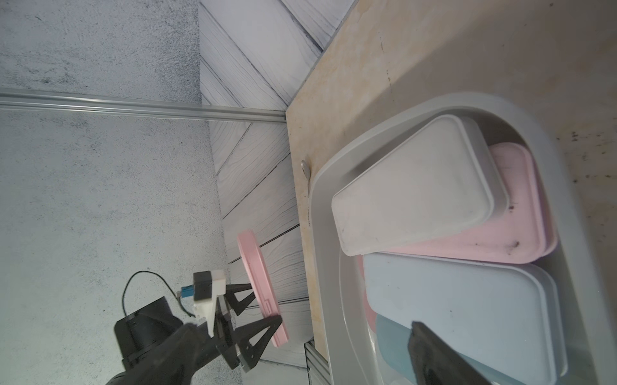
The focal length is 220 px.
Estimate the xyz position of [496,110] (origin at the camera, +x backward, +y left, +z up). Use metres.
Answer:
(-0.148, -0.132, 0.059)

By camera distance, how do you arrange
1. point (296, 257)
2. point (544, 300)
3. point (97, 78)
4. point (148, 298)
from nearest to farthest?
1. point (544, 300)
2. point (97, 78)
3. point (148, 298)
4. point (296, 257)

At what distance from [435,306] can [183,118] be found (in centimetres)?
70.8

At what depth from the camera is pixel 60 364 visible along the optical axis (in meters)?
0.474

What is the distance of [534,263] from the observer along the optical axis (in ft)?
0.607

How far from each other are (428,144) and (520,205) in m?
0.078

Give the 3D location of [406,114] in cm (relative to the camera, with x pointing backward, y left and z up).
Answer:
(-21.5, -10.2, 8.2)

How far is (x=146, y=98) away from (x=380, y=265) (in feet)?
2.234

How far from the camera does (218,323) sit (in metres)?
0.340

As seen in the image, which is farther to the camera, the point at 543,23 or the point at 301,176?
the point at 301,176

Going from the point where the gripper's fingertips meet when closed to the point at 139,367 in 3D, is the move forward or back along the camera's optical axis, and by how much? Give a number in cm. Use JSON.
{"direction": "back", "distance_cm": 2.7}

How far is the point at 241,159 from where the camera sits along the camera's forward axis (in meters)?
0.680

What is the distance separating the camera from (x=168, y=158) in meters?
0.612

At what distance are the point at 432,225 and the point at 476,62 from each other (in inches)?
6.64

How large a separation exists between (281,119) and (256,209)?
0.294 meters

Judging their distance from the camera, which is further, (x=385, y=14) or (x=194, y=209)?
(x=194, y=209)

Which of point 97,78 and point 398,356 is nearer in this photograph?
point 398,356

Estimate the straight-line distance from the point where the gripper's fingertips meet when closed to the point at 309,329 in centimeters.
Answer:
69.9

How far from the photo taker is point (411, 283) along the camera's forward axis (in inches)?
10.50

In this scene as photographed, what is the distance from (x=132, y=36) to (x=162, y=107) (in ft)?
0.672

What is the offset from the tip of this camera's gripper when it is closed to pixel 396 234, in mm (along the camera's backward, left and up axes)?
(-144, -101, 18)

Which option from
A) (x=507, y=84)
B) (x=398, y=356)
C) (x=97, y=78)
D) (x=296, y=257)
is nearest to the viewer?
(x=507, y=84)

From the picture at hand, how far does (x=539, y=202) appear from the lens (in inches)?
6.07

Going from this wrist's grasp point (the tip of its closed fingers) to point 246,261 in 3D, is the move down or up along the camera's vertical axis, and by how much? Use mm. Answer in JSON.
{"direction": "down", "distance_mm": 38}

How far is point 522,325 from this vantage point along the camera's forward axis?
0.566 feet

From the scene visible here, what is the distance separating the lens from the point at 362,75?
373 mm

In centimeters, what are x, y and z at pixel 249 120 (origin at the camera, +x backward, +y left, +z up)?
(-68.4, 17.3, 24.4)
